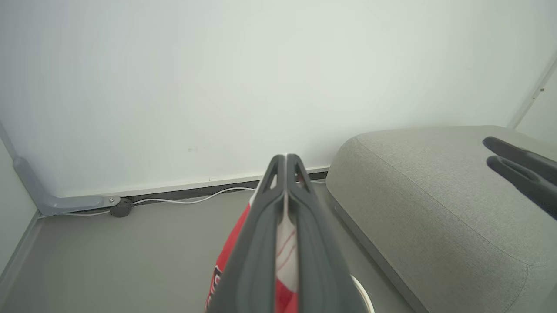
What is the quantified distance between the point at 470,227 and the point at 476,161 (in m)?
0.23

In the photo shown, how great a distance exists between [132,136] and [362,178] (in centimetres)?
60.6

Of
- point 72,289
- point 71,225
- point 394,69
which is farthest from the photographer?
point 394,69

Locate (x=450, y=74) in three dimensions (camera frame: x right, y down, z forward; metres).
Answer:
(0.689, -0.304, 0.823)

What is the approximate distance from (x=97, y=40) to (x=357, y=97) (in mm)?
716

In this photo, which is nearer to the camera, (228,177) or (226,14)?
(226,14)

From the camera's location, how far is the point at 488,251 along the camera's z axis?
33.9cm

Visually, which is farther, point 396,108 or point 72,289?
point 396,108

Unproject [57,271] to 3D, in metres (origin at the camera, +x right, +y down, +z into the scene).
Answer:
(-0.497, 0.276, 0.444)

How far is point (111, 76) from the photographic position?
1.468 feet

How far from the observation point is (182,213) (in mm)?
638

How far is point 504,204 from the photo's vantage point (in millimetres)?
388

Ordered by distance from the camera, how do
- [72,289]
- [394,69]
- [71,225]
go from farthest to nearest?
[394,69] → [71,225] → [72,289]

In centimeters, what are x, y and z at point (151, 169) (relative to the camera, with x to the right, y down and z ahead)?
(-36.2, 5.7, 60.1)

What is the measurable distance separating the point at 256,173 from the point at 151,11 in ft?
1.73

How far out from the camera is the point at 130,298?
43.5 cm

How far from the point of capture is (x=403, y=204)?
46.3 cm

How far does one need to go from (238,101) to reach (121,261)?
491mm

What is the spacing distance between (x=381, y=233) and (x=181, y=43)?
0.64 meters

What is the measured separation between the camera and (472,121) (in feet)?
3.53

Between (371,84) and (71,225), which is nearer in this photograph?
(71,225)

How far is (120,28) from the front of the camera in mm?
411

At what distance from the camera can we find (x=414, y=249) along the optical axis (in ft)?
1.44
